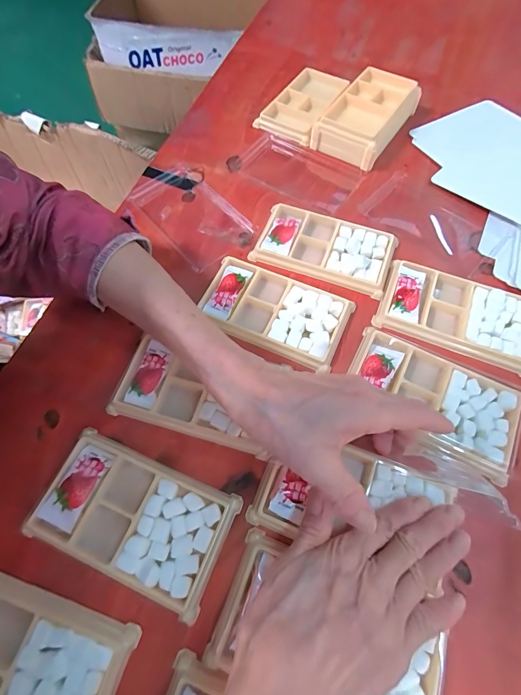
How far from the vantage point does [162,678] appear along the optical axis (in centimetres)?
22.7

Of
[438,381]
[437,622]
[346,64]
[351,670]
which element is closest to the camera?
[351,670]

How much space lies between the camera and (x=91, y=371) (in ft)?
1.041

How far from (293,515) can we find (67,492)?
0.163 metres

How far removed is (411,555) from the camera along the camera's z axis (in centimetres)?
22.7

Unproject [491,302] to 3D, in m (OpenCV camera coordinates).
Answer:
(0.211, -0.042, 0.325)

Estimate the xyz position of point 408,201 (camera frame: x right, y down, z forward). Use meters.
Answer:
(0.171, -0.168, 0.404)

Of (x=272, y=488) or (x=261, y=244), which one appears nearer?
(x=272, y=488)

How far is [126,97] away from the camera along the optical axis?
4.041 ft

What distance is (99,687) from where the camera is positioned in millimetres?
216

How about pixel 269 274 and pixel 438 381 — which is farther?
pixel 269 274

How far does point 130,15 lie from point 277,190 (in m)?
1.313

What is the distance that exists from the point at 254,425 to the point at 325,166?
13.77 inches

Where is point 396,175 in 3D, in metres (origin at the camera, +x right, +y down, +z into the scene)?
(0.153, -0.194, 0.395)

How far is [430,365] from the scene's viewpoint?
12.03 inches

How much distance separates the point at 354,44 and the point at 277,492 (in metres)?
0.676

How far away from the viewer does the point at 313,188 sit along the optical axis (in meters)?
0.414

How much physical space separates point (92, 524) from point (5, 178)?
0.801 ft

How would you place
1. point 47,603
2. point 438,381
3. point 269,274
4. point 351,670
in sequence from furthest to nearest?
point 269,274
point 438,381
point 47,603
point 351,670

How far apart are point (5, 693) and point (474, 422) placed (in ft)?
1.164

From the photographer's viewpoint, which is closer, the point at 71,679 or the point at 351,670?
the point at 351,670

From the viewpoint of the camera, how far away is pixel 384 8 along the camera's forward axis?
1.975 ft

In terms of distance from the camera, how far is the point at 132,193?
401 mm
